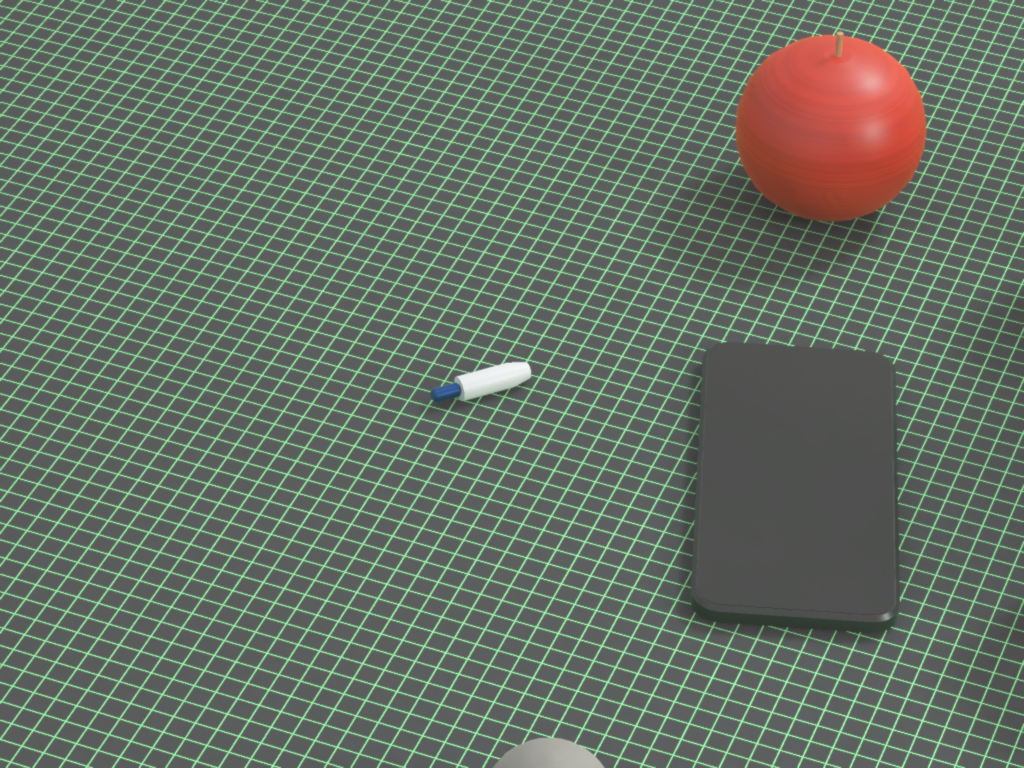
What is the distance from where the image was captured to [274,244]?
1.386 metres

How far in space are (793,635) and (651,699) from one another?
0.197ft

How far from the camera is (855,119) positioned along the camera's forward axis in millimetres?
1361

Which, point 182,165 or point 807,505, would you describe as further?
point 182,165

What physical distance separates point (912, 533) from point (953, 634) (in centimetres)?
5.3

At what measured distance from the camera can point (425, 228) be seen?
1.396 metres

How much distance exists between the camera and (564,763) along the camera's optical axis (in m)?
1.110

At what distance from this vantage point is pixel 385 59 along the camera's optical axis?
1488 mm

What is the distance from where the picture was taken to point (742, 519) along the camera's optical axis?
1254 mm

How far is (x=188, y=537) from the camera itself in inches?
49.24

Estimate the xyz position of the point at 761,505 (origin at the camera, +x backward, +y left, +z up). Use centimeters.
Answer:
(-126.0, -8.9, -4.3)

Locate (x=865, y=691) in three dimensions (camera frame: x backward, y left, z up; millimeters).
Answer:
(-1199, -120, -105)

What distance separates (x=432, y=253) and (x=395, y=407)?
0.096m

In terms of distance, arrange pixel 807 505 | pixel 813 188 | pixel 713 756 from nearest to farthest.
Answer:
pixel 713 756 → pixel 807 505 → pixel 813 188

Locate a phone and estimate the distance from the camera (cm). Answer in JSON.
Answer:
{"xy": [797, 489], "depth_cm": 126.7}

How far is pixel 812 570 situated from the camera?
4.048 ft

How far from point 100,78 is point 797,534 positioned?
396 mm
